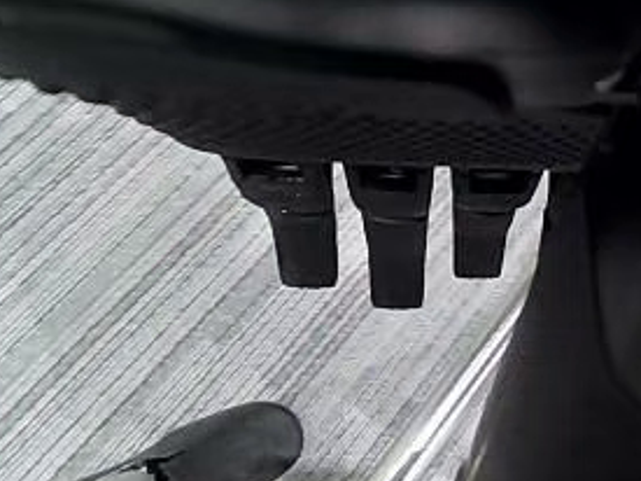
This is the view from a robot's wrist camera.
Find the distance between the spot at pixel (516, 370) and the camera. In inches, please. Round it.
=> Estimated at 3 in.
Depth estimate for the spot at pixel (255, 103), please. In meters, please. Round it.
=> Roughly 0.08 m.
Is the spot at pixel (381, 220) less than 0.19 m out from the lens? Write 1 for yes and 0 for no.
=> 1
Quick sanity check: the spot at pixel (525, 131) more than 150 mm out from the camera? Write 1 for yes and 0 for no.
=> 0
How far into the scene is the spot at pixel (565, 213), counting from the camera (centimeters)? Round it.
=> That's 7 cm.
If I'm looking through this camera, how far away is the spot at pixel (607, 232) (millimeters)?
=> It's 65 mm away.
